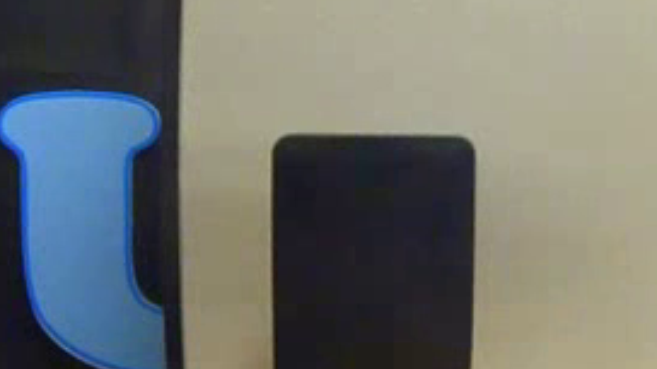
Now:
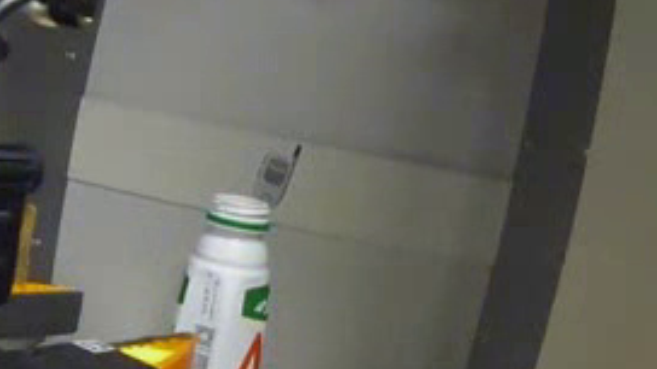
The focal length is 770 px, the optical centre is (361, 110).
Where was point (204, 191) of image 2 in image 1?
hidden
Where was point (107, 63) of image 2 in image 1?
hidden
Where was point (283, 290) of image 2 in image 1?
hidden
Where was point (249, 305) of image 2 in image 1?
out of view
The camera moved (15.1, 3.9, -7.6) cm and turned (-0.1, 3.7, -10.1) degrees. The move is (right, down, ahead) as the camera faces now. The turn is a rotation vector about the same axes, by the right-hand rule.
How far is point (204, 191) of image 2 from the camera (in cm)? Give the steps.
Match in image 1: hidden, so can't triangulate
Estimated depth ~ 56.0 cm
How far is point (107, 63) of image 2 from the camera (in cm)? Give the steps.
Match in image 1: hidden, so can't triangulate
Estimated depth ~ 57.5 cm
